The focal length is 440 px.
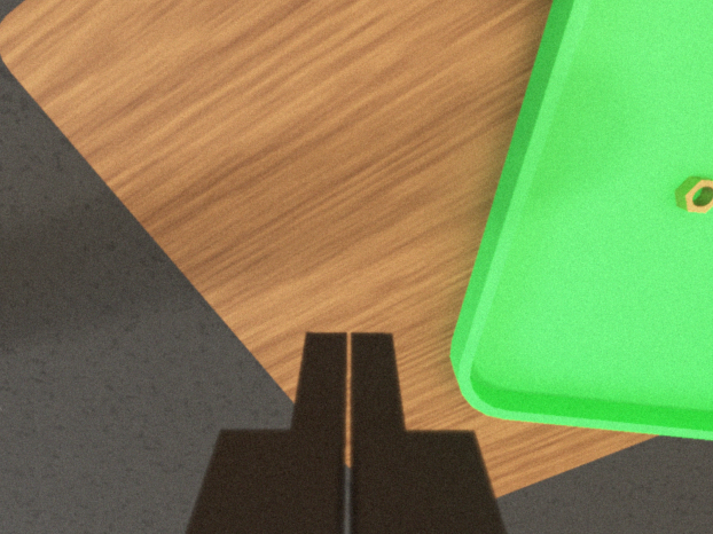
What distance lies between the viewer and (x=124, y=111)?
0.201 meters

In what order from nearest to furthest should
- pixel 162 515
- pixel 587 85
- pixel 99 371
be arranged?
pixel 587 85
pixel 99 371
pixel 162 515

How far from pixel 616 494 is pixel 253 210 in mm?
336

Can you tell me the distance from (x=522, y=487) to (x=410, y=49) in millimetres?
304

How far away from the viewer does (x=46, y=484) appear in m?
0.309

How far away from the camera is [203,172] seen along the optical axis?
21.5 centimetres

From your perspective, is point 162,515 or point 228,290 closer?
point 228,290

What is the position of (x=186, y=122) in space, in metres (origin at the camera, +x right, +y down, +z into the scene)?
(-0.080, -0.068, 0.204)

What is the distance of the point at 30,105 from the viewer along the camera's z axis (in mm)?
201

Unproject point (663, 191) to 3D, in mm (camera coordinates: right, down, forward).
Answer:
(156, -38, 221)

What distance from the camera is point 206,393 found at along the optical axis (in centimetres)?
27.7

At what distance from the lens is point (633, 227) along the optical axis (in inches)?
9.04

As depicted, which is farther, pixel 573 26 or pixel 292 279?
pixel 292 279

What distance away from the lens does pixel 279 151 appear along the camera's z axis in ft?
0.693

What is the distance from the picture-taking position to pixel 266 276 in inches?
9.46

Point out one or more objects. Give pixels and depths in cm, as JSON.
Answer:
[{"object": "nut", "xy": [703, 199], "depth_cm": 22.0}, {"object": "tray", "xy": [608, 227], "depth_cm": 22.9}]

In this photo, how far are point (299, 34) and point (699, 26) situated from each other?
174 millimetres

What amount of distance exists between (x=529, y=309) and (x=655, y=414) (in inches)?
4.63
